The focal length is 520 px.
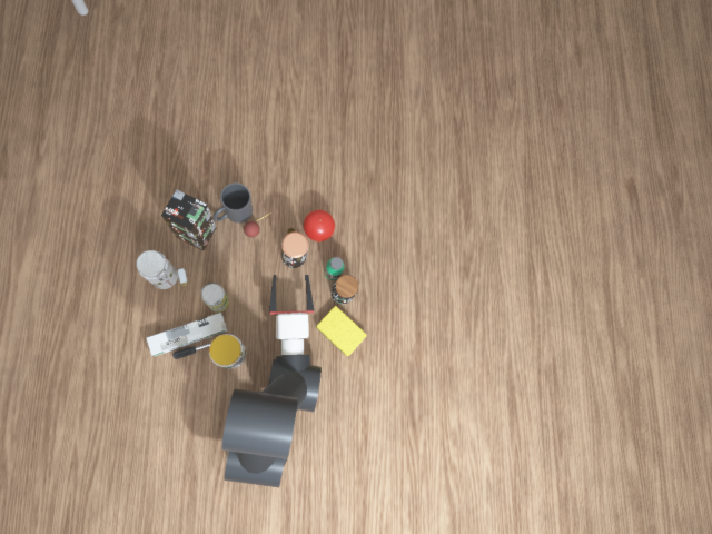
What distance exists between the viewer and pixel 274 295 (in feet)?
4.10

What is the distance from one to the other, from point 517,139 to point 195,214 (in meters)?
0.97

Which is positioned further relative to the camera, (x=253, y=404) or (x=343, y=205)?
(x=343, y=205)

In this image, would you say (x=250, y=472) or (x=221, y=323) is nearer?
(x=250, y=472)

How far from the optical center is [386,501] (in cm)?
128.7

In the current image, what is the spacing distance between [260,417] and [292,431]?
0.190 ft

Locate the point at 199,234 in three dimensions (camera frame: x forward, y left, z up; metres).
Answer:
(1.251, 0.375, 0.079)

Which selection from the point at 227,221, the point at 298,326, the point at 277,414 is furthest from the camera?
the point at 227,221

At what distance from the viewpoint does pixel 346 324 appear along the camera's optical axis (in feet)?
4.38

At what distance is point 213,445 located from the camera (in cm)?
125.9

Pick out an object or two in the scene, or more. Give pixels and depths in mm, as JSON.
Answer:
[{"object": "jar", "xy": [227, 352], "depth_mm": 1165}, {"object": "sponge", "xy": [340, 330], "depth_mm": 1330}, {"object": "can", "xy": [215, 297], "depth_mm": 1205}]

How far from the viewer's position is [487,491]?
1.33 m

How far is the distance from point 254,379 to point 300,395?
23.6 centimetres

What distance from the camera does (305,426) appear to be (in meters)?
1.30

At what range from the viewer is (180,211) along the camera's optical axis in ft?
3.86

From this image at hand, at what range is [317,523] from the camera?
1254 mm

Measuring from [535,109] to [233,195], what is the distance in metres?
0.95

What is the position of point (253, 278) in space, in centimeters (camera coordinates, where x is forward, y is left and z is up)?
(136.1, 26.9, -3.1)
